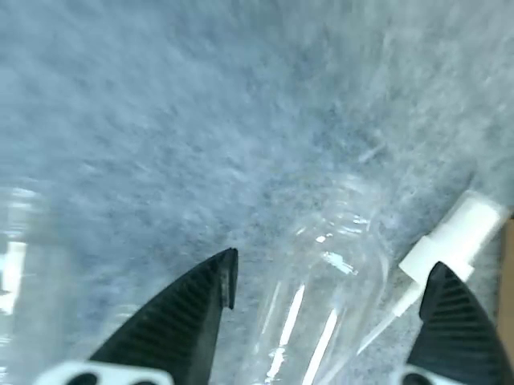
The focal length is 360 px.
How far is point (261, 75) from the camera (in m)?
0.14
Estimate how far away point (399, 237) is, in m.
0.15
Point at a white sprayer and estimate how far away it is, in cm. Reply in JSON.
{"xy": [454, 236], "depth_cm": 13.9}
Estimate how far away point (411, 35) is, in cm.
13.4
